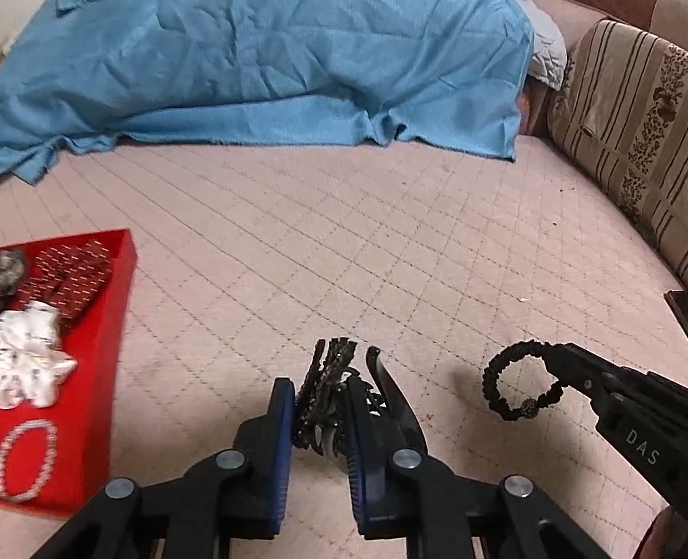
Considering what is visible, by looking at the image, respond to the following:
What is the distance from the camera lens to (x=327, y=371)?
0.12 metres

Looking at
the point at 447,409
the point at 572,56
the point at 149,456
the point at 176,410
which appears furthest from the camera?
the point at 572,56

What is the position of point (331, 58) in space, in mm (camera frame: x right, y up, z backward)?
(-12, 316, -453)

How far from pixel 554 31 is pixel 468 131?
1.113 ft

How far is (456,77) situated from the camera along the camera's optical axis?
0.54m

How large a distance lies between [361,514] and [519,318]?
290 millimetres

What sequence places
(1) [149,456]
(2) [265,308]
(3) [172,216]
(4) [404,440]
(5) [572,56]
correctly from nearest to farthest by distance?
(4) [404,440], (1) [149,456], (2) [265,308], (3) [172,216], (5) [572,56]

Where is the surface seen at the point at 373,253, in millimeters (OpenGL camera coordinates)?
(28, 24, -341)

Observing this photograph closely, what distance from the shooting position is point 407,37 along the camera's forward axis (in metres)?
0.46

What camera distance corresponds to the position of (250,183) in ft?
1.29

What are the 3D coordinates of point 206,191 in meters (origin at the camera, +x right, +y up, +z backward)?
(-0.151, 0.099, -0.376)

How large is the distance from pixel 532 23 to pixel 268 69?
499mm

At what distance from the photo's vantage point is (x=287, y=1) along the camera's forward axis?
0.40 m

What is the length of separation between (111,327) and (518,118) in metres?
0.67

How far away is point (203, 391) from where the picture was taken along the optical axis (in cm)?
22.2

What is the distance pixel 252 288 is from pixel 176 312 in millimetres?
65

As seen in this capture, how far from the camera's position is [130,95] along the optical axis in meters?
0.41

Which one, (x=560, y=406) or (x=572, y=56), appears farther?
(x=572, y=56)

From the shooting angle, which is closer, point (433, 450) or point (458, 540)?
point (458, 540)

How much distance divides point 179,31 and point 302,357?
472 millimetres

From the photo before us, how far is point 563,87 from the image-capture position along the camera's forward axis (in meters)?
0.57

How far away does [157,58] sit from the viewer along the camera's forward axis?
0.40 m

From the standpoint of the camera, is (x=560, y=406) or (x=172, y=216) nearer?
(x=560, y=406)
